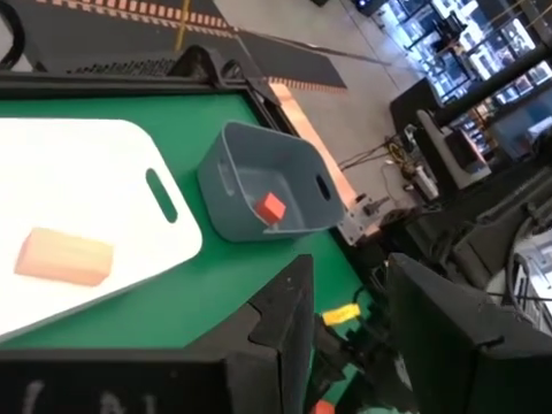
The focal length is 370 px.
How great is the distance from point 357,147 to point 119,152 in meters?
2.79

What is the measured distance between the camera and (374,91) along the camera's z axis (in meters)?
4.04

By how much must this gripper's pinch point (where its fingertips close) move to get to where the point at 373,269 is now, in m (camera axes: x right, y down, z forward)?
(0.142, 0.085, 0.503)

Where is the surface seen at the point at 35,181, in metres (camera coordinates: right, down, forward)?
(-0.197, -0.021, 0.326)

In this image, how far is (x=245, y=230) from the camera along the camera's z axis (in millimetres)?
435

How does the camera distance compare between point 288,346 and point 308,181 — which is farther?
point 308,181

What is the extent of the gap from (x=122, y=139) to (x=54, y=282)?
128 mm

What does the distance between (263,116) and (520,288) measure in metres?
0.87

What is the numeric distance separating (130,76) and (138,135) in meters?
0.16

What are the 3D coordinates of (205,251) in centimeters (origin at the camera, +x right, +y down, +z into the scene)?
(-7.9, 5.0, 43.2)

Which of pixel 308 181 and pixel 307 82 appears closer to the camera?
pixel 308 181

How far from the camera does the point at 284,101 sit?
0.76 meters

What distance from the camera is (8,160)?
300 mm

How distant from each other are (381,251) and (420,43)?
4.79 meters

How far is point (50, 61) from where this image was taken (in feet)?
4.63

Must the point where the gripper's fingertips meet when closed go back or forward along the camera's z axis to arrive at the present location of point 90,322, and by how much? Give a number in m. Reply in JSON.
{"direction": "forward", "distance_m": 0.210}

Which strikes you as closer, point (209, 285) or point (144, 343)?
point (144, 343)

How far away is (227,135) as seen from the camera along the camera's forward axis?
18.25 inches

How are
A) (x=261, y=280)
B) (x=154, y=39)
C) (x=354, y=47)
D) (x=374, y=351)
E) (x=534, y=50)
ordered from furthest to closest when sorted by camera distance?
(x=354, y=47), (x=154, y=39), (x=534, y=50), (x=261, y=280), (x=374, y=351)

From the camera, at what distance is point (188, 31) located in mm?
2151

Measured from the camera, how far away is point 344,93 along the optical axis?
11.134 ft

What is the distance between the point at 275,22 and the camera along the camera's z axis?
122.10 inches

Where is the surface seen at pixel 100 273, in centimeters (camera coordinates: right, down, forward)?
(-14.0, 5.4, 31.5)

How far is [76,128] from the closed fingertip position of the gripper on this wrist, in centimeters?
27.9

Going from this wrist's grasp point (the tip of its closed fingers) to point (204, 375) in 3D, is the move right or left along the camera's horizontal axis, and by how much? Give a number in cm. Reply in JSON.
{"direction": "left", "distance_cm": 2.8}

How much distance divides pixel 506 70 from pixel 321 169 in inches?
27.34

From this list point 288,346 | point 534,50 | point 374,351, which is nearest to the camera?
point 288,346
